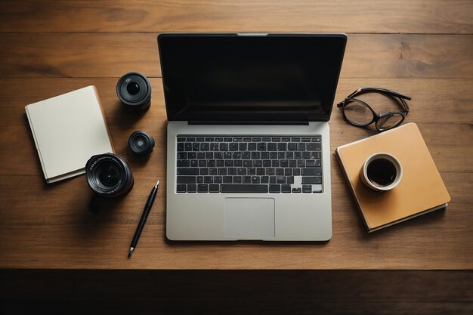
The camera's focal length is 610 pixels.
camera range to the white notebook located at (x=69, y=132):
112.3 cm
the laptop keyboard depth estimate:
110.1 cm
depth to the large camera lens located at (x=109, y=175):
107.4 cm
camera-to-tan notebook located at (x=410, y=186) distance:
110.0 cm
range to the laptop located at (x=248, y=134):
110.8 cm
the large camera lens located at (x=109, y=175) → the laptop keyboard located at (x=248, y=163) length:
25.1 cm
depth to the eyeglasses:
115.1 cm
